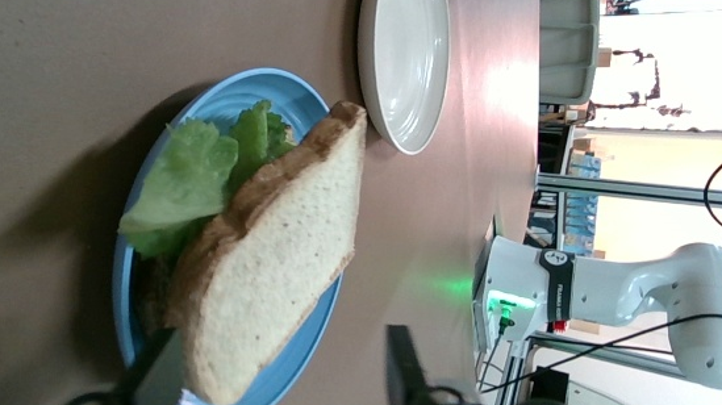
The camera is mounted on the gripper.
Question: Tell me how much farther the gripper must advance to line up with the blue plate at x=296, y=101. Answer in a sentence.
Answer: The remaining forward travel before the fingers are even with the blue plate at x=296, y=101 is 164 mm.

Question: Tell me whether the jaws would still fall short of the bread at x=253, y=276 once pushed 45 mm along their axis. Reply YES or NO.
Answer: YES.

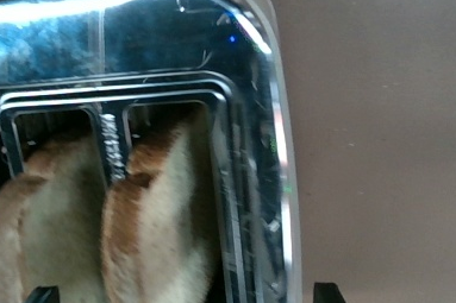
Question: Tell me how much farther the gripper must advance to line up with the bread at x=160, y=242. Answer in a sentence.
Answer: The remaining forward travel before the fingers are even with the bread at x=160, y=242 is 30 mm.

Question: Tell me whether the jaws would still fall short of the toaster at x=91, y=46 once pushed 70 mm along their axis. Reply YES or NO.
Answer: NO.

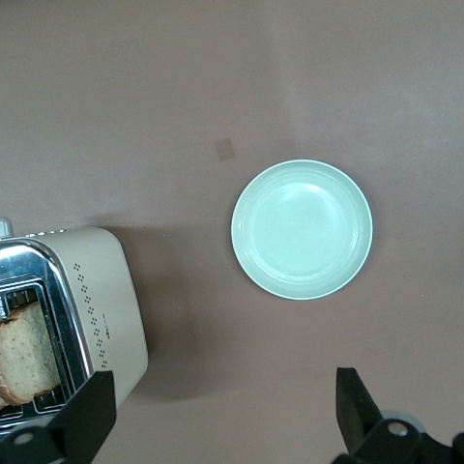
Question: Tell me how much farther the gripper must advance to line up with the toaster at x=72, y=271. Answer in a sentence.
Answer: The remaining forward travel before the fingers are even with the toaster at x=72, y=271 is 255 mm.

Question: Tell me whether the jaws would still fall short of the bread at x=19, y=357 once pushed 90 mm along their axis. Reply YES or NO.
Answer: YES.

